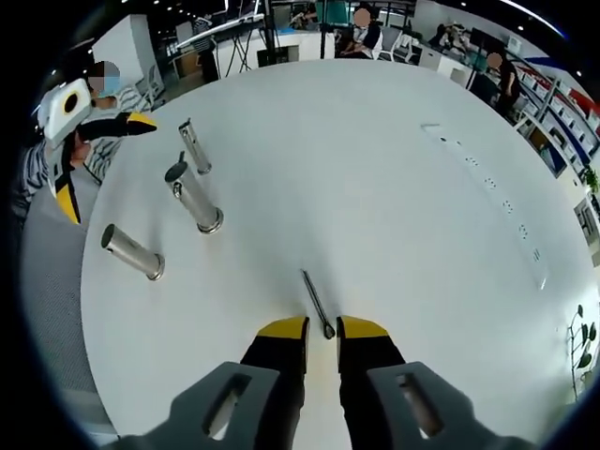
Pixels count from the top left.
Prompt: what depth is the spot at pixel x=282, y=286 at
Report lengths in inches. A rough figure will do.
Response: 5in

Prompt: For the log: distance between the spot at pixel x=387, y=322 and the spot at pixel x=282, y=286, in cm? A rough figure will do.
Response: 8cm

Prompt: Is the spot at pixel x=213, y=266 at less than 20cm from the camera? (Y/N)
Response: Y

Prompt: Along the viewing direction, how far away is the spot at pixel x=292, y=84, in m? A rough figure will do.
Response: 0.31m

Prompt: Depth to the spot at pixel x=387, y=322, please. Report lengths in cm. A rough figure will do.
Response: 12cm

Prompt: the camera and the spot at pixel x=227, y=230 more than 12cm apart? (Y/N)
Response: Y

